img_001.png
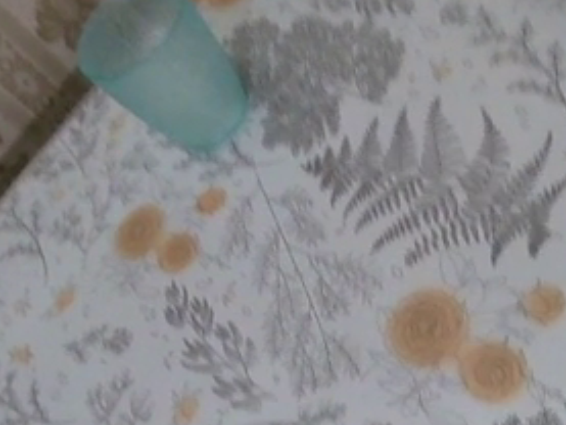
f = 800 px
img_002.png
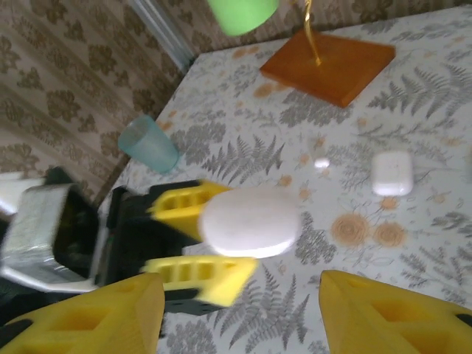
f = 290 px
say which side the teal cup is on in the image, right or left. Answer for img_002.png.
Left.

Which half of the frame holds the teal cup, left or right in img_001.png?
Left.

